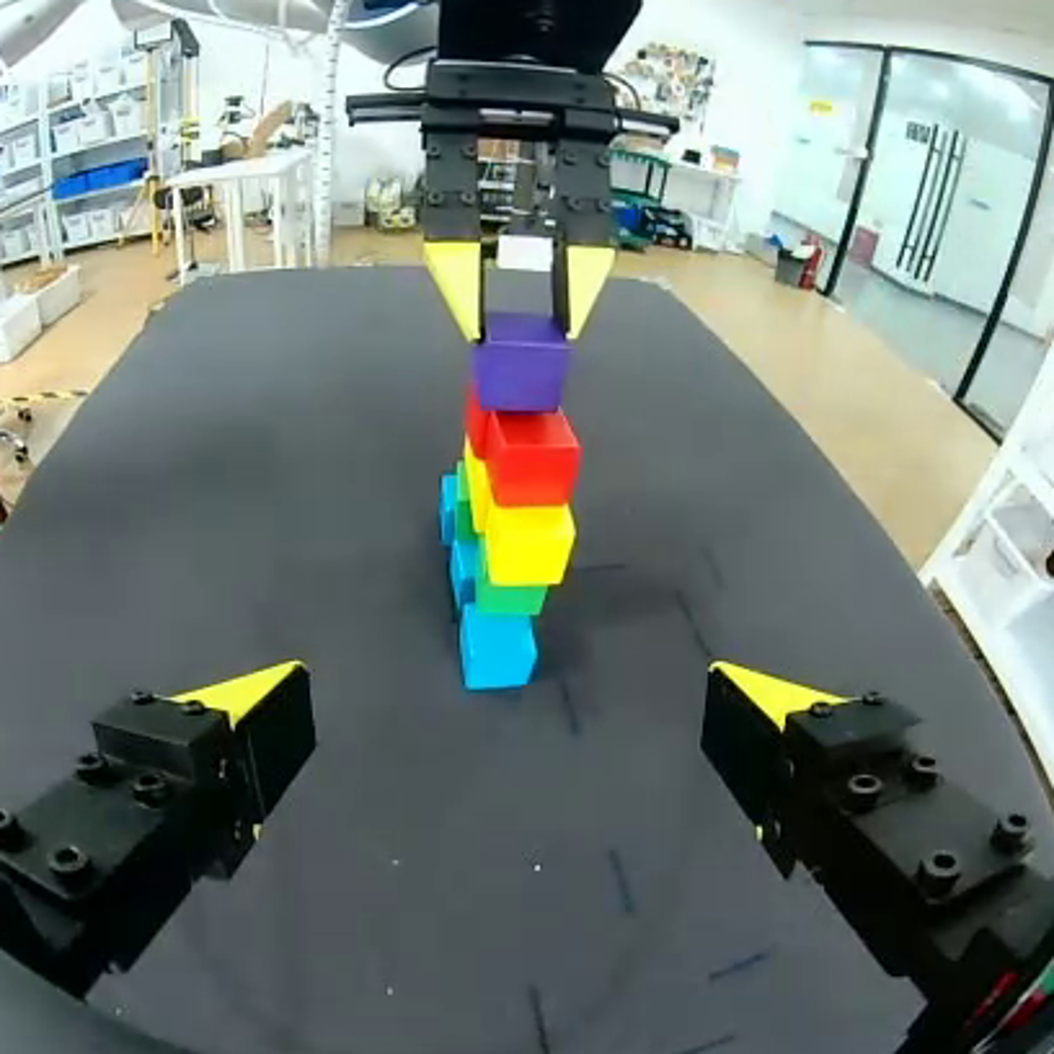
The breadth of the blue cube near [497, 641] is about 3.3 centimeters.
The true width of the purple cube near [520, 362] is 3.3 centimeters.
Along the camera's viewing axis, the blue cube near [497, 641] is 23.6 centimeters out.
